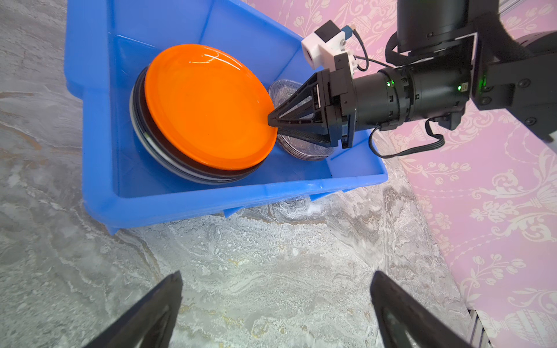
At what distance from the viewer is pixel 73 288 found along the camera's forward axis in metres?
0.14

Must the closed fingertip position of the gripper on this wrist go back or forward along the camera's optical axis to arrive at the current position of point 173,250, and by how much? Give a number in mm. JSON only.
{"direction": "forward", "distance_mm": 94}

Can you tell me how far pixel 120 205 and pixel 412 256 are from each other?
0.59 meters

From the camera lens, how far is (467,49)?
174 millimetres

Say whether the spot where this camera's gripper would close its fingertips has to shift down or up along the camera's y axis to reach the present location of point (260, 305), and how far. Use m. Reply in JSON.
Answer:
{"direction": "down", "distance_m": 0.091}

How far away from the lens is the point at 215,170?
201 millimetres

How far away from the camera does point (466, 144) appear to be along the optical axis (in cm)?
59.6

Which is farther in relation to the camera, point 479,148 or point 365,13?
point 479,148

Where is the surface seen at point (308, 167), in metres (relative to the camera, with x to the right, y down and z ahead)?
(0.058, -0.006, 0.354)

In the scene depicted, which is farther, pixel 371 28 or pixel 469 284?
pixel 469 284

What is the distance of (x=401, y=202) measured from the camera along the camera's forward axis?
55.7 centimetres

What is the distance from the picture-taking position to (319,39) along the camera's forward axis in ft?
0.81

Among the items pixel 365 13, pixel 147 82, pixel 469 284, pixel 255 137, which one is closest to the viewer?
pixel 147 82

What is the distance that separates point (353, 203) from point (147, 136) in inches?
14.80

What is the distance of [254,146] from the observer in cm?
23.8

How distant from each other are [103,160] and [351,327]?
0.35 m

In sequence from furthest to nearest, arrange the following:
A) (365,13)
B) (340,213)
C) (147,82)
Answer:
(365,13) → (340,213) → (147,82)

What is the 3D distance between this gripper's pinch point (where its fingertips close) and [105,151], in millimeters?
110

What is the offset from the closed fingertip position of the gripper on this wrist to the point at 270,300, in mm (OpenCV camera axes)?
(-7, 91, 132)

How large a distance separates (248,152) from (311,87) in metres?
0.10

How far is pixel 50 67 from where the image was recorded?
0.612ft

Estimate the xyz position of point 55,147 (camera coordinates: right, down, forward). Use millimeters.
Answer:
(-190, -19, 168)

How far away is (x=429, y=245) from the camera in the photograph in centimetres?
56.0

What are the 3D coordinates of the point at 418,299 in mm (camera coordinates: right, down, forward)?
(306, 258, 420)

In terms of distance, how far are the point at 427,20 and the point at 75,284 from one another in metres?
0.35

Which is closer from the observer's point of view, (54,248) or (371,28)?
(54,248)

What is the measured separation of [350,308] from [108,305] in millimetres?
299
